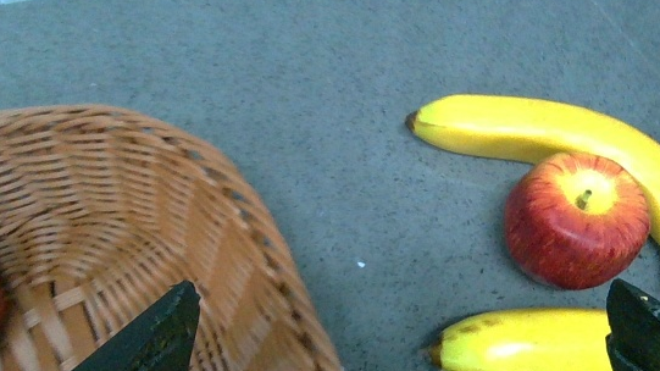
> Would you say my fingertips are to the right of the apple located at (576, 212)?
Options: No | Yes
No
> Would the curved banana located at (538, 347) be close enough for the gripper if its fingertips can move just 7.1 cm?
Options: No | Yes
No
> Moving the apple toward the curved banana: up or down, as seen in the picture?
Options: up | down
down
